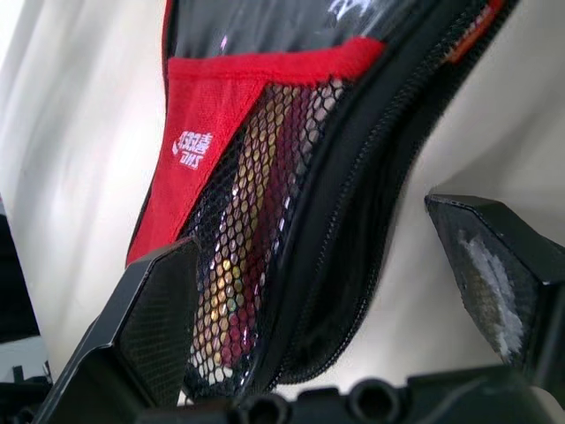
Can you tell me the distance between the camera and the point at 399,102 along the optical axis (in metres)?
0.082

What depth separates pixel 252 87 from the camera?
0.117 metres

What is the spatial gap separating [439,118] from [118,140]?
19.1 centimetres

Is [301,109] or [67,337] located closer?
[301,109]

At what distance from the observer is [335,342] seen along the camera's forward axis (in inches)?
4.15

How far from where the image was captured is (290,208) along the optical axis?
0.305 feet

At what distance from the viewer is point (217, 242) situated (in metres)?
0.114

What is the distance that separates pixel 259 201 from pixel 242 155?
20mm

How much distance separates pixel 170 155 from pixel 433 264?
11.3cm

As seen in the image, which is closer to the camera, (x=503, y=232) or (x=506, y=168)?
(x=503, y=232)

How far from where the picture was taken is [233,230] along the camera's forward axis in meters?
0.110

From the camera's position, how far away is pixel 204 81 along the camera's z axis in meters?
0.142

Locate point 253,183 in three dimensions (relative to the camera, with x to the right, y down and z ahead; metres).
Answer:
(-0.008, -0.009, 0.109)

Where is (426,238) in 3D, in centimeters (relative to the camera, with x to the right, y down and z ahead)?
(4.3, 0.8, 10.0)

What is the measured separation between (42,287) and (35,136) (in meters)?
0.144

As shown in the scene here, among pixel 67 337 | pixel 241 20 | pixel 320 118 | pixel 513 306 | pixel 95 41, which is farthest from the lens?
pixel 95 41

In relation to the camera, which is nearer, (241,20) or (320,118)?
(320,118)

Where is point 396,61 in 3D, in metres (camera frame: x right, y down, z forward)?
(0.028, -0.035, 0.081)

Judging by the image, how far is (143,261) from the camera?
7.7 cm

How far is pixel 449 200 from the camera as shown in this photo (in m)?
0.083

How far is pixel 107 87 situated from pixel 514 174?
249mm

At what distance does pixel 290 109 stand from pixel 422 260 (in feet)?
0.191

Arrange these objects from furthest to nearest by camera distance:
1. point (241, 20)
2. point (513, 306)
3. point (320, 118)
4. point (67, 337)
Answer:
1. point (67, 337)
2. point (241, 20)
3. point (320, 118)
4. point (513, 306)
